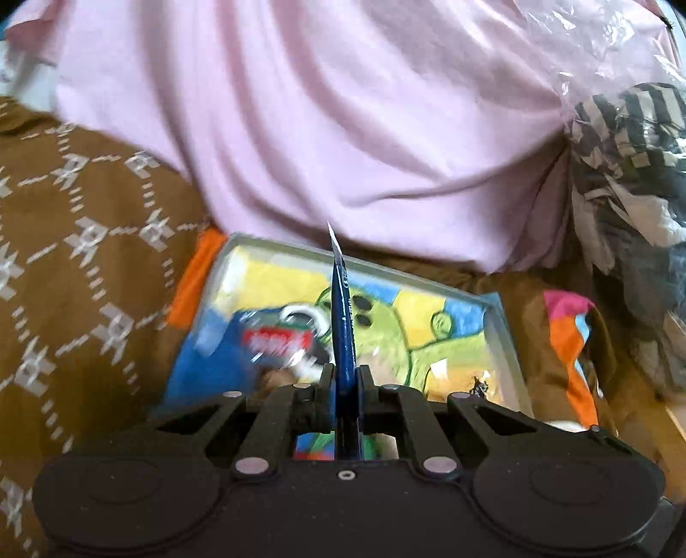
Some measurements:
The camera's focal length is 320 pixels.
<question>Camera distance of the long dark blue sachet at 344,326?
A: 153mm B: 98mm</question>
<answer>A</answer>
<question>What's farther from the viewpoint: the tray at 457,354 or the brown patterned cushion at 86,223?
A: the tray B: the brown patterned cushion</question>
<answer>A</answer>
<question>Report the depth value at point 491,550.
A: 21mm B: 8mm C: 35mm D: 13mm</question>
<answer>C</answer>
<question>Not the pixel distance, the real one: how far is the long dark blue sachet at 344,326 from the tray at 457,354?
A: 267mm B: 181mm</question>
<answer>A</answer>
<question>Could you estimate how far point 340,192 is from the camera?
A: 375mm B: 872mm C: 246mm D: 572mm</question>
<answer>A</answer>
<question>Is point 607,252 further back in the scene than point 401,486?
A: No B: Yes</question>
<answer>B</answer>
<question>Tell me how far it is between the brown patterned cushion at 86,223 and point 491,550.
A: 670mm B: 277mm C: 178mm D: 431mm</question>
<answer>B</answer>
